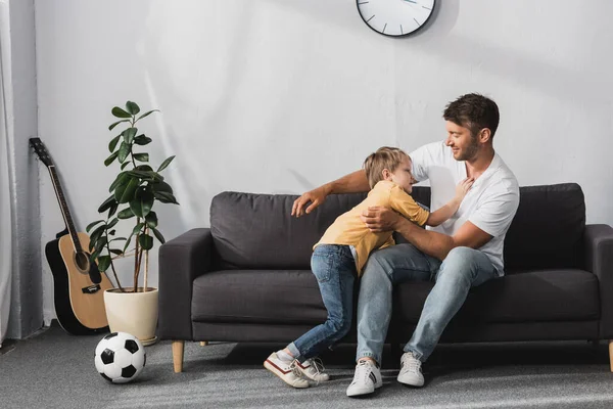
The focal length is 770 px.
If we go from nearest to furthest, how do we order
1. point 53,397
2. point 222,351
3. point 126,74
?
point 53,397
point 222,351
point 126,74

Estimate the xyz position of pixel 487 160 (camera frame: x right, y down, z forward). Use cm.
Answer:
(70, -17, 296)

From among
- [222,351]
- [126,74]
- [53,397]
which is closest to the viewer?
[53,397]

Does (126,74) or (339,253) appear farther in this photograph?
(126,74)

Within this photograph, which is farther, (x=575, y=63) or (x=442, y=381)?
(x=575, y=63)

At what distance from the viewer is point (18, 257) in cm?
379

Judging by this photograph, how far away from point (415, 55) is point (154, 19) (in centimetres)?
135

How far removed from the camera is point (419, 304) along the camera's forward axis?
2830 millimetres

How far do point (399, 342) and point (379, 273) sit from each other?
0.29m

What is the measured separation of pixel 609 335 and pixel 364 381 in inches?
37.4

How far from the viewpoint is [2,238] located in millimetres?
3590

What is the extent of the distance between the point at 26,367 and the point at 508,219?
202 centimetres

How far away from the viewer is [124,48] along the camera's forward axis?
3.98 metres

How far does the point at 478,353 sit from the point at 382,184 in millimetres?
903

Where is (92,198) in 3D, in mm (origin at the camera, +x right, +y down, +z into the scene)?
(-1125, -30, 4039)

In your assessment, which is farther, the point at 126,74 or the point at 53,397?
the point at 126,74

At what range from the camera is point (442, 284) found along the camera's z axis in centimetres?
270

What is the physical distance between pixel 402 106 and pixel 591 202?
1.05 meters

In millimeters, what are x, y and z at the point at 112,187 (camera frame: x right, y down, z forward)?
(-899, -78, 3570)

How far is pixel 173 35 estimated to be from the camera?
3955 mm

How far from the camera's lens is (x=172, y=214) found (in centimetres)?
400

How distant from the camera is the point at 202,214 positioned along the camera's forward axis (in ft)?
13.1

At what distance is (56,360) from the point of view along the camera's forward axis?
3.28 metres
